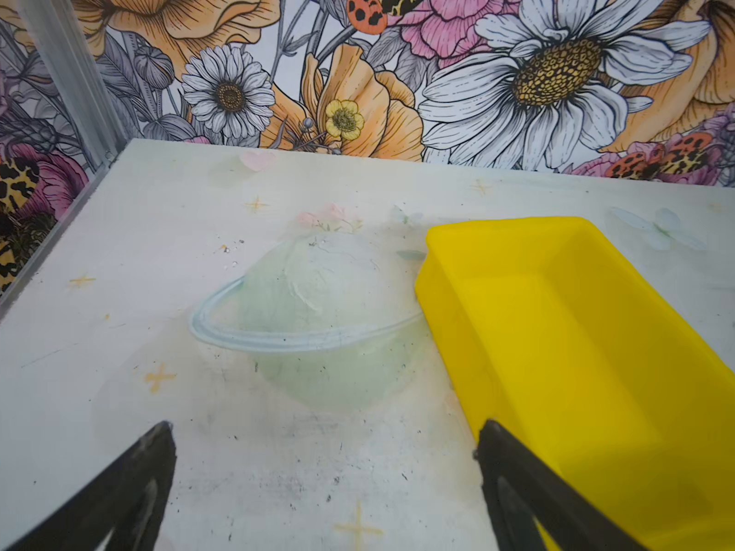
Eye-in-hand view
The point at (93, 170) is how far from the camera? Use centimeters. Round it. It's roughly 41 centimeters from the lens.
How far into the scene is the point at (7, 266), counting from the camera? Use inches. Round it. Somewhere near 12 inches.
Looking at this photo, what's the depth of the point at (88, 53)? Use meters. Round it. Its depth is about 0.35 meters.
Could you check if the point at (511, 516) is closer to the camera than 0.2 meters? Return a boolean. True
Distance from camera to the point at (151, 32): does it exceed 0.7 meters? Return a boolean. False
